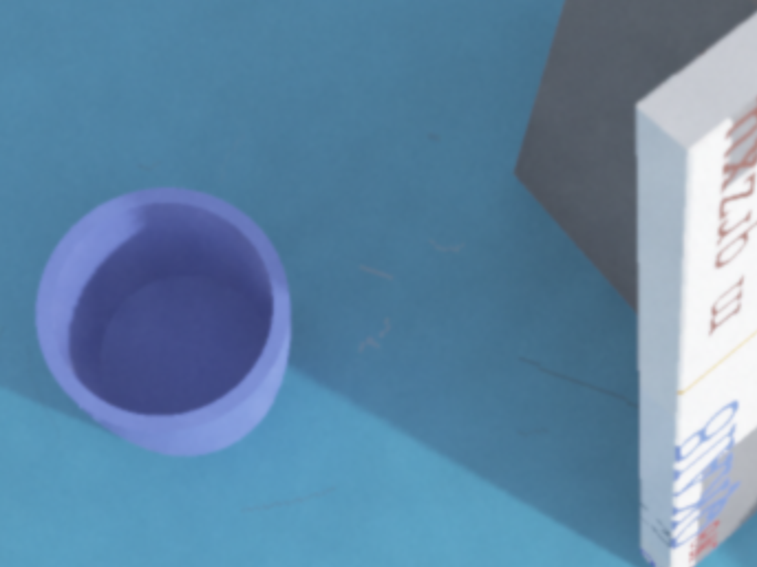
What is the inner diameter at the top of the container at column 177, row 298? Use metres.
0.04 m
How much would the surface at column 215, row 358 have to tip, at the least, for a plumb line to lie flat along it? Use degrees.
90 degrees
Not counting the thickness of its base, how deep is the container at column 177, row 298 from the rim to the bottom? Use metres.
0.04 m
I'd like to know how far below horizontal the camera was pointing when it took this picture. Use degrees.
74 degrees
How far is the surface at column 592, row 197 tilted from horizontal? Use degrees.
90 degrees
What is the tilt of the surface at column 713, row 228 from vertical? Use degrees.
16 degrees
